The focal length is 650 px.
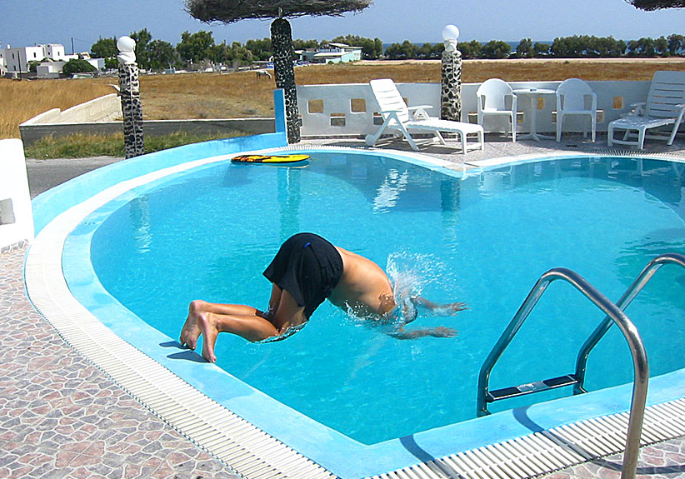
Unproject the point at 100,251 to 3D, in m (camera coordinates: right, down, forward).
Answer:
(-2.39, 0.12, 6.41)

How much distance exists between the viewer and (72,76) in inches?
2498

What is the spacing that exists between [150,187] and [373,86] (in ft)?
14.0

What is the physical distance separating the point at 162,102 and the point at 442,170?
64.1ft

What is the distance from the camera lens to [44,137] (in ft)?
49.6

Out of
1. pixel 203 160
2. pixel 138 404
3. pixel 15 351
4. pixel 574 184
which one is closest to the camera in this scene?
pixel 138 404

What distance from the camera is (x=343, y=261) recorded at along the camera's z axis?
4133 mm

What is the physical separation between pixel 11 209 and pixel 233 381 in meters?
3.51

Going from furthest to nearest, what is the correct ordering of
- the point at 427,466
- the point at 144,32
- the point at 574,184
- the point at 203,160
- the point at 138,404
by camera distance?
the point at 144,32 > the point at 203,160 > the point at 574,184 > the point at 138,404 > the point at 427,466

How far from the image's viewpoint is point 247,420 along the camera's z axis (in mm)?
3170

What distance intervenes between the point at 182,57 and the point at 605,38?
44.2 metres

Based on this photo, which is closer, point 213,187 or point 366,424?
point 366,424

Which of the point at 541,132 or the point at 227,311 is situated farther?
the point at 541,132

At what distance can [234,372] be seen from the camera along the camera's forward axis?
14.0ft

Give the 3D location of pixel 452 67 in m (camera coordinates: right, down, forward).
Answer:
(2.06, -3.24, 12.22)

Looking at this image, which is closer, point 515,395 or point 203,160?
point 515,395

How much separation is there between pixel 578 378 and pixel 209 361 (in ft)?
6.98

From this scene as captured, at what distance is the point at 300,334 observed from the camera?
4.60m

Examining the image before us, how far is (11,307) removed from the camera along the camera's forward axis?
15.0 ft

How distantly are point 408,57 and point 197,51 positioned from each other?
23.4m

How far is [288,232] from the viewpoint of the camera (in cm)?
729

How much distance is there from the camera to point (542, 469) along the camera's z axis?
261 cm

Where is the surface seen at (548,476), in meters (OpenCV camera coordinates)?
(0.81, 0.93, 2.56)
